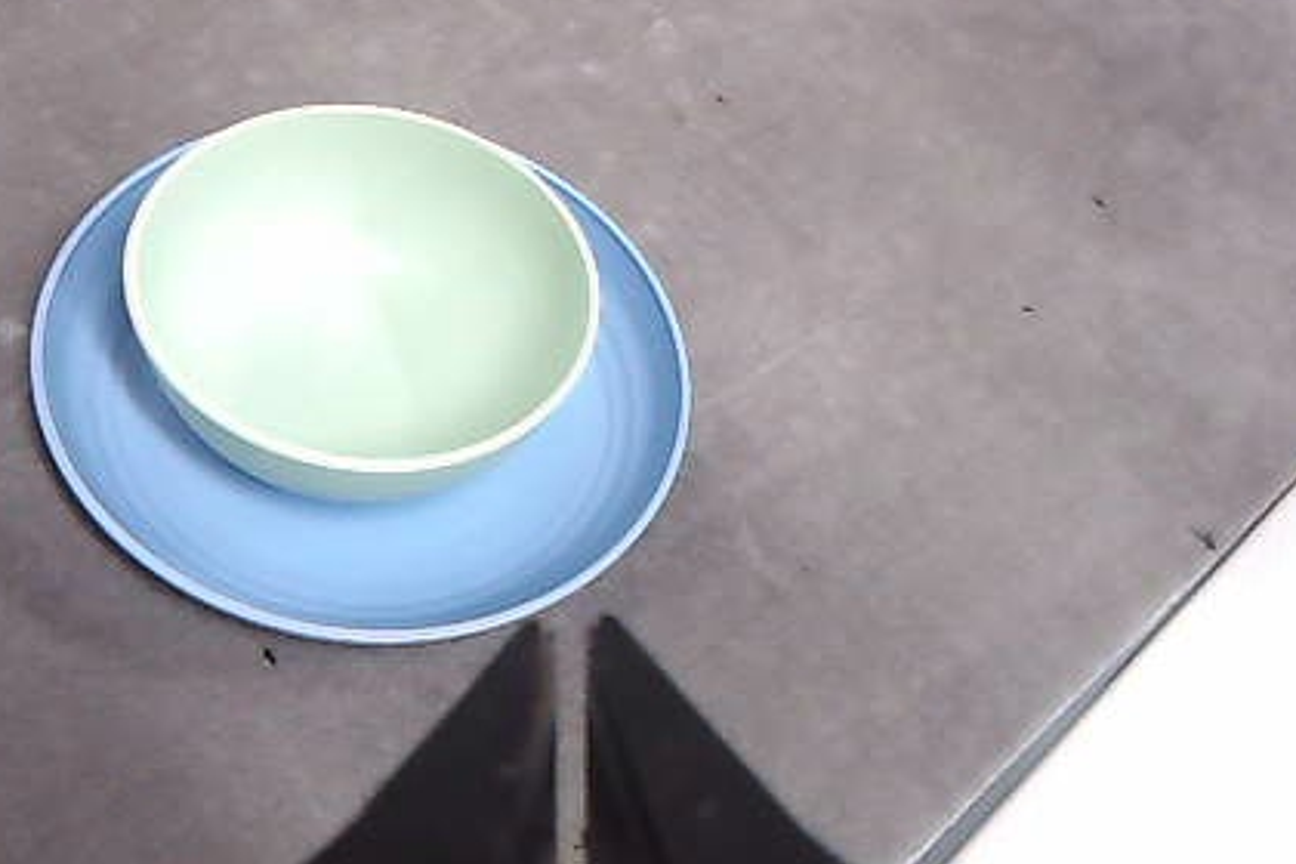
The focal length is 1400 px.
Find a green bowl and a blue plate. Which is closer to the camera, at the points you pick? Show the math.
Green bowl: pixel (359, 291), depth: about 45.9 cm
Blue plate: pixel (470, 556), depth: about 41.4 cm
Comparison: 41.4 < 45.9
Closer: blue plate
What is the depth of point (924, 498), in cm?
47.1
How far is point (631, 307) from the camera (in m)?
0.478
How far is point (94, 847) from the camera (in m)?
0.350
